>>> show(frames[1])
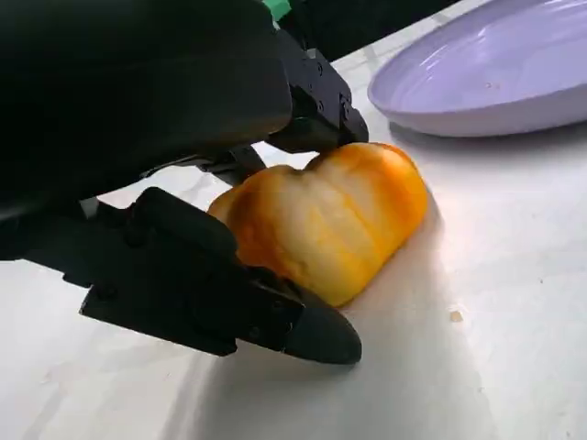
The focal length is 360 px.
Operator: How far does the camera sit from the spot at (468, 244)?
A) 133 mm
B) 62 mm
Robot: A)
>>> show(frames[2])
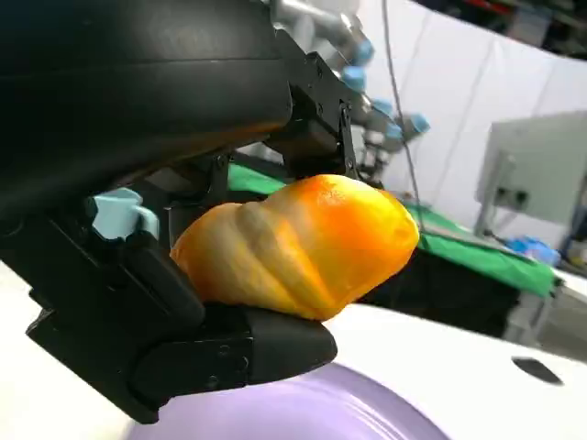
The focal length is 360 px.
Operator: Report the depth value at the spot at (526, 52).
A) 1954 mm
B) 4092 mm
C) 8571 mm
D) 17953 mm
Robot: A)
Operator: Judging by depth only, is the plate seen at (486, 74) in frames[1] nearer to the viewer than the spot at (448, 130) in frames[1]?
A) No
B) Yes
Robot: A)
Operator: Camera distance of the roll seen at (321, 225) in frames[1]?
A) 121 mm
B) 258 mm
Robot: A)
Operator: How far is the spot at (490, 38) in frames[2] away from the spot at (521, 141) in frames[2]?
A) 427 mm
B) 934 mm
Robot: B)
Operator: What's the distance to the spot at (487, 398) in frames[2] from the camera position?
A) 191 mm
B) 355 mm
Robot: B)
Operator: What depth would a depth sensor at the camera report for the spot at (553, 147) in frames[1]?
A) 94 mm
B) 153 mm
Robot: B)
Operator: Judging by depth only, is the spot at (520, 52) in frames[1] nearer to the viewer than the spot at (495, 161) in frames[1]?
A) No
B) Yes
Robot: A)
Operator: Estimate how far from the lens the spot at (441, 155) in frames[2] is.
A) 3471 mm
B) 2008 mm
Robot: B)
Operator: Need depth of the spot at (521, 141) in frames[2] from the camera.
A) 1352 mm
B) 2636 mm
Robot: A)
